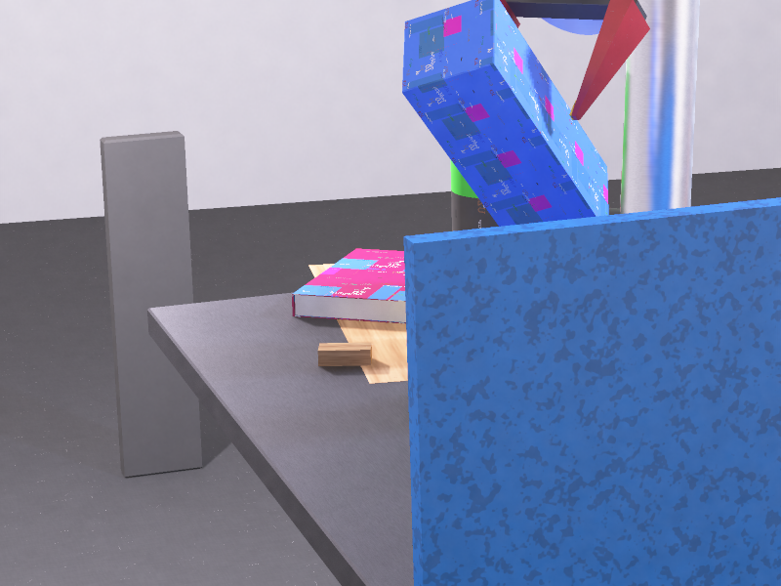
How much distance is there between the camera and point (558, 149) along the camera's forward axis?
1.697 meters

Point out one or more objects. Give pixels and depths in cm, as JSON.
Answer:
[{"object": "box", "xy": [501, 116], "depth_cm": 165.4}, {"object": "book", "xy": [356, 289], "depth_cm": 233.5}]

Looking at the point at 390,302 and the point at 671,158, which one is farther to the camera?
the point at 390,302

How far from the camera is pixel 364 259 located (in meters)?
2.452

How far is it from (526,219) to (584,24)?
6.31 inches

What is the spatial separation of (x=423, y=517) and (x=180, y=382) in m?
2.444

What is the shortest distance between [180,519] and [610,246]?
7.635ft

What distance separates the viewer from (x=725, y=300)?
1.492m

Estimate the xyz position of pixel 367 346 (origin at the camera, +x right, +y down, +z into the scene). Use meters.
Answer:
(-0.021, 0.050, 2.170)

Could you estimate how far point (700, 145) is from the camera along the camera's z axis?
602.1 cm

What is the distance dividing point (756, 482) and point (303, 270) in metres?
3.700

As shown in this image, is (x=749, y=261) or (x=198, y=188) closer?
(x=749, y=261)

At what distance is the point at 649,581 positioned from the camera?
1526 millimetres

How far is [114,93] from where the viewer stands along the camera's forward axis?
5.701 metres

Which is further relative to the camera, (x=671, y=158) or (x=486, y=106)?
(x=671, y=158)

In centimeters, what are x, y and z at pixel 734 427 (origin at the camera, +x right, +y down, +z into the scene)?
(22.5, 8.8, 151.6)

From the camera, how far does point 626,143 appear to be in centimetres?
200.5

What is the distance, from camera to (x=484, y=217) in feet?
6.985
